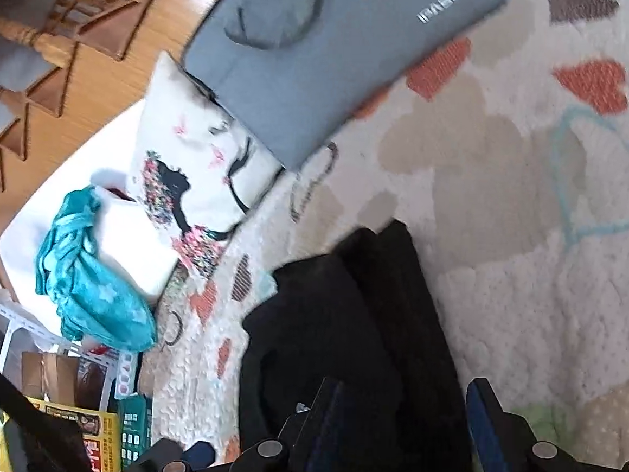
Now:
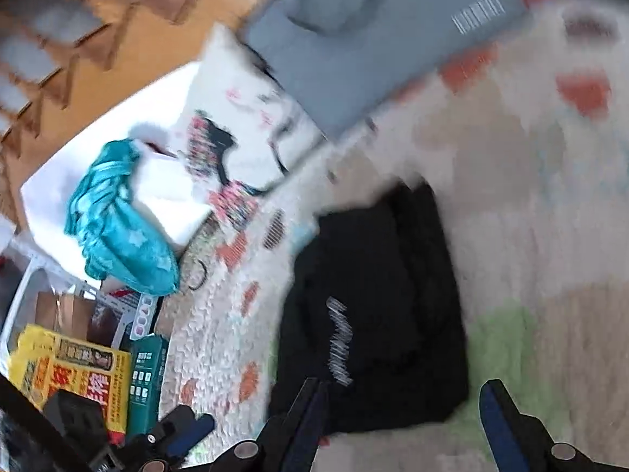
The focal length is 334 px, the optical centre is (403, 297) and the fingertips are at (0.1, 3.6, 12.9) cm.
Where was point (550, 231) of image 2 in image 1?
[581, 284]
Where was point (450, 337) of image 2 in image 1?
[455, 448]
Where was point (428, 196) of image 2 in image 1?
[406, 240]
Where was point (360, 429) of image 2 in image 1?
out of view
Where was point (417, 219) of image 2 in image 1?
[394, 270]
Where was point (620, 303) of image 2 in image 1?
out of view
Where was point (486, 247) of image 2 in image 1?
[492, 314]
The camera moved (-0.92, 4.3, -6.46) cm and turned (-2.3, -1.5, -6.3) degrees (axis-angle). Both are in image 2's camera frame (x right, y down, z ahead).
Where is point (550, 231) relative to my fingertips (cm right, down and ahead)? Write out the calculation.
Match in image 1: (581, 284)
Lens distortion: too large to triangulate
Depth by eye ≈ 20.4 cm
Right of the camera ≈ 9.8 cm
Down from the camera ≈ -4.4 cm
Offset = (right, down, depth) − fingertips = (9.8, -4.4, 20.4) − (0.1, 3.6, 12.9) = (9.7, -8.0, 7.5) cm
Between the fingers? no
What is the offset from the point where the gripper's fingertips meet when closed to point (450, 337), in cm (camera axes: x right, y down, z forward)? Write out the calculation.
Match in image 1: (455, 448)
Lens distortion: too large to triangulate
Depth by eye ≈ 21.7 cm
Right of the camera = (x − centre x) × depth / focal length = (450 − 403) × 21.7 / 334 = 3.1 cm
Down from the camera = (y − centre y) × depth / focal length = (337 − 297) × 21.7 / 334 = 2.6 cm
Offset = (right, down, depth) − fingertips = (3.1, 2.6, 21.7) − (0.1, 3.6, 12.9) = (3.0, -1.0, 8.8) cm
Between the fingers? no
